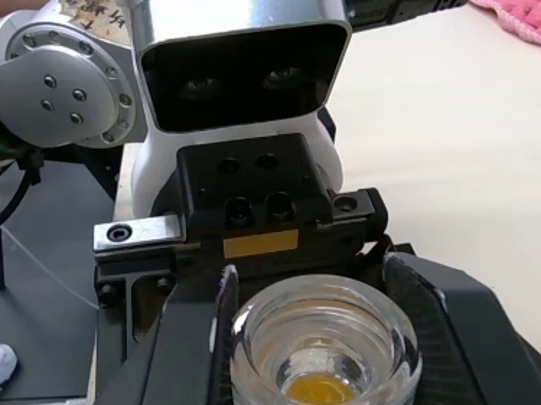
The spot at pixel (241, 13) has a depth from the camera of 9.8 centimetres.
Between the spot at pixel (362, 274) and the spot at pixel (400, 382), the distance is 6.6 centimetres.
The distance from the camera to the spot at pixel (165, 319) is 7.6 centimetres.
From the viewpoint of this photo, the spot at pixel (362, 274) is 14.1 centimetres away.
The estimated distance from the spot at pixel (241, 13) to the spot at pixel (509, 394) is 7.2 centimetres.
